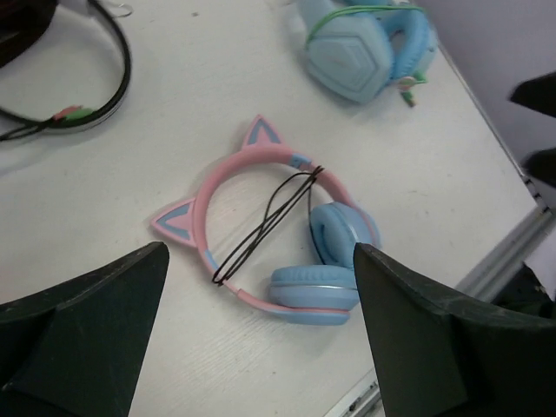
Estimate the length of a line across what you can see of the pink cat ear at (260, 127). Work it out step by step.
Actual size ≈ 3.6 cm
Edges: (259, 115), (262, 145)
Apparent size = sqrt((262 - 259)^2 + (145 - 115)^2) = 30 px
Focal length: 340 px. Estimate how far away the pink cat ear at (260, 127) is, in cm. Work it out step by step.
Distance from the camera = focal length * actual size / apparent size = 340 * 3.6 / 30 = 40.8 cm
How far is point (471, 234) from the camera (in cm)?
49.2
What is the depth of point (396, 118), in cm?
49.1
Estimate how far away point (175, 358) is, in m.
0.317
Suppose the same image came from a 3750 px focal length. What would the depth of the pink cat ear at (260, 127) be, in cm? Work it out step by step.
Distance from the camera = focal length * actual size / apparent size = 3750 * 3.6 / 30 = 450.0 cm
